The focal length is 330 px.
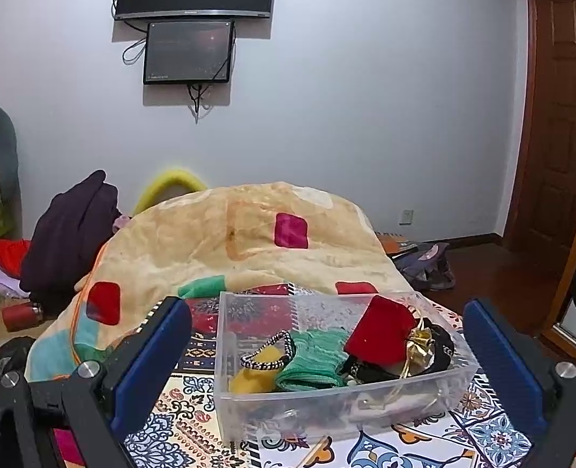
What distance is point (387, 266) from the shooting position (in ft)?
2.635

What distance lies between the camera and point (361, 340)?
0.318 metres

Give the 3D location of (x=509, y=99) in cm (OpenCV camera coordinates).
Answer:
(149.8, -90.4, 174.1)

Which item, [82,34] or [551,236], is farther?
[551,236]

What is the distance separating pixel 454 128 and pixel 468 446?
190.1 centimetres

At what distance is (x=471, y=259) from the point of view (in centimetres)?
191.3

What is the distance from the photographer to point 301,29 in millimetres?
1354

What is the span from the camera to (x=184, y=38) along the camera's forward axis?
119.9 cm

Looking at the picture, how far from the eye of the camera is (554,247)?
5.175ft

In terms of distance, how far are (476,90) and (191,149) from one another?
170.9cm

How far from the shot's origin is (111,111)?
1.316 m

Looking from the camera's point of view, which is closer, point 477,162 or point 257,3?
point 257,3

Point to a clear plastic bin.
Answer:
(241, 401)

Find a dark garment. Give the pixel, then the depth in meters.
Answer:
(71, 224), 0.718 meters

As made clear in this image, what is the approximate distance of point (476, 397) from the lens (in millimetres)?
309

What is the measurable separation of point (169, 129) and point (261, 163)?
481mm

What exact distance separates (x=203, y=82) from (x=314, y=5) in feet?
2.160

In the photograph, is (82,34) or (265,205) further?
(82,34)

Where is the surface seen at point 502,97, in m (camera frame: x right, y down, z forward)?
(1.424, -0.901, 1.722)

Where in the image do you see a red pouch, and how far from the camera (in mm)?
(379,331), 319 mm
